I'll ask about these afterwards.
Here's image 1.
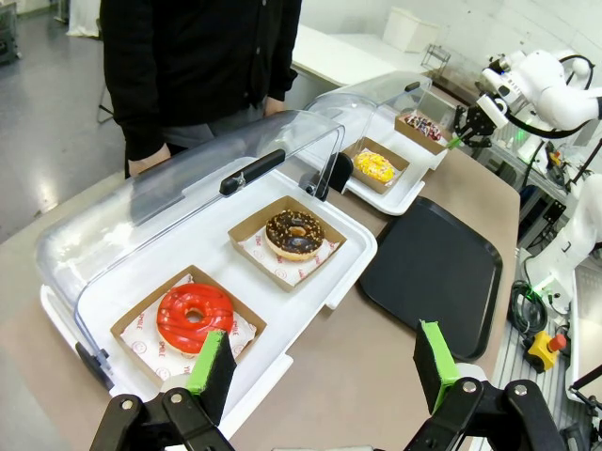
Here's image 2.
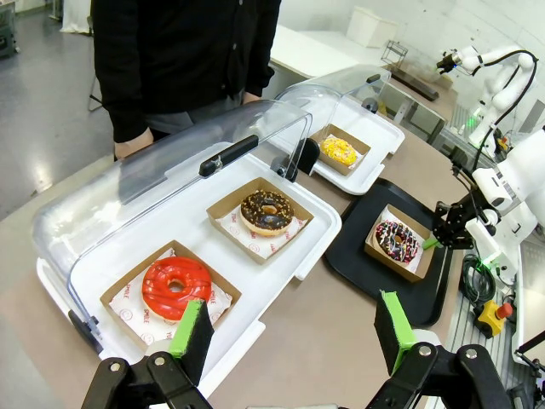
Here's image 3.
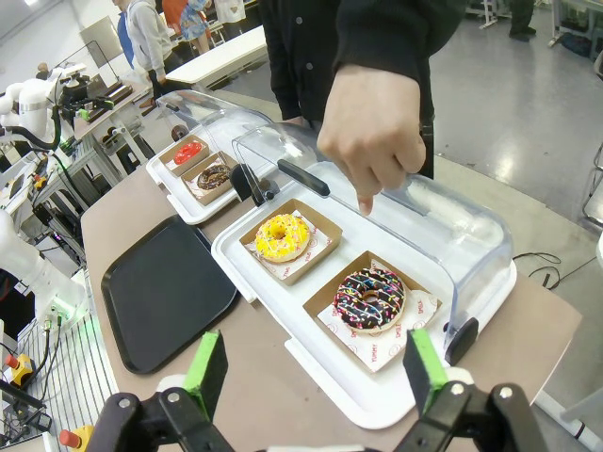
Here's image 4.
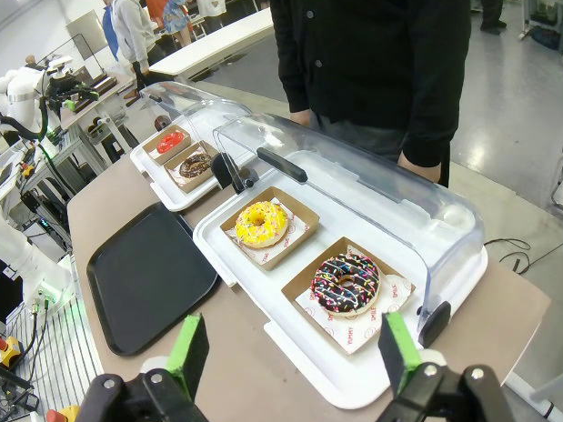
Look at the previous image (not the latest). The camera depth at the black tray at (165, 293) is 656 mm.
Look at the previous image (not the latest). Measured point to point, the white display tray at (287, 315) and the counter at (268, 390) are 112 mm apart.
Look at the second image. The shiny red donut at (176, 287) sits 391 mm from the camera.
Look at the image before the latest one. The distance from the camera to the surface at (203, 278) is 636 mm.
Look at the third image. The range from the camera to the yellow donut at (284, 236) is 570 mm.
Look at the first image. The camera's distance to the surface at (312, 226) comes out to 542 mm.
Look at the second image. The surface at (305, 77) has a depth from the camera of 1171 mm.
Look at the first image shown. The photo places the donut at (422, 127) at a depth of 837 mm.
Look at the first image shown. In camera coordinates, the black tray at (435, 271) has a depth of 600 mm.
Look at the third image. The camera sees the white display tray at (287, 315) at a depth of 495 mm.
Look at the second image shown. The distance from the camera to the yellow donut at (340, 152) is 692 mm.
